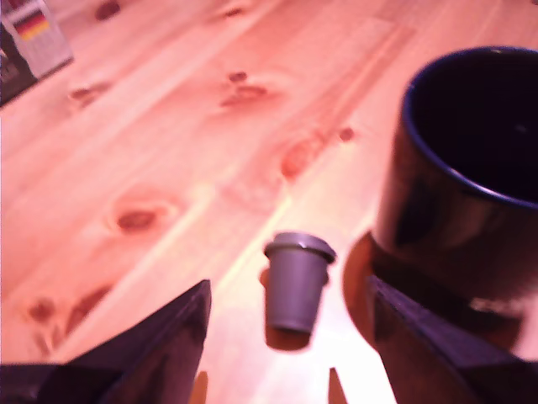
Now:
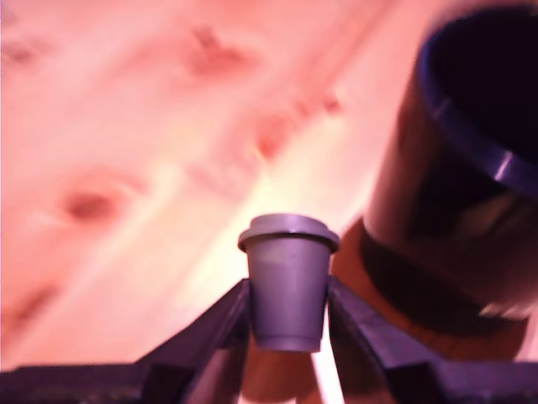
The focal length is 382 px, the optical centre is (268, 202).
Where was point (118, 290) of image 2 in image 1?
[160, 290]
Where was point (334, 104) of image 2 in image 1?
[349, 133]
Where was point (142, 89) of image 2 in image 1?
[182, 121]
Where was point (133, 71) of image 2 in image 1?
[174, 106]
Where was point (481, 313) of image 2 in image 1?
[476, 308]
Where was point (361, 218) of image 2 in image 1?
[370, 229]
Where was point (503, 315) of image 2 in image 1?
[496, 310]
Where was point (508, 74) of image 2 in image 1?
[494, 105]
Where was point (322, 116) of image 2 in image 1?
[338, 144]
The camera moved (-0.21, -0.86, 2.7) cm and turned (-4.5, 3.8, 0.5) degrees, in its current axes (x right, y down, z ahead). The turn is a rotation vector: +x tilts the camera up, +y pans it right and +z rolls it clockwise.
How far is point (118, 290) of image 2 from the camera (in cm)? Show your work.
Match in image 1: (160, 290)
Lens distortion: small
Without the rotation = (160, 290) rotated by (4.5, -3.8, -0.5) degrees = (135, 261)
Shift in y = 261 - 290 = -29 px
Pixels from centre = 261 - 202 = 59 px
Depth = (focal length * move down - pixels from centre * move ahead) / shift = (382 * (-0.86) - 59 * 2.7) / (-29) = (-328.52 - 159.3) / (-29) = -487.82 / (-29) = 16.8 cm
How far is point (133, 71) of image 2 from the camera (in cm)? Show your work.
Match in image 1: (174, 106)
Lens distortion: small
Without the rotation = (174, 106) rotated by (4.5, -3.8, -0.5) degrees = (143, 72)
Shift in x = 143 - 133 = 10 px
Pixels from centre = 143 - 268 = -125 px
Depth = (focal length * move right - pixels from centre * move ahead) / shift = (382 * (-0.21) - (-125) * 2.7) / 10 = (-80.22 - (-337.5)) / 10 = 257.28 / 10 = 25.7 cm
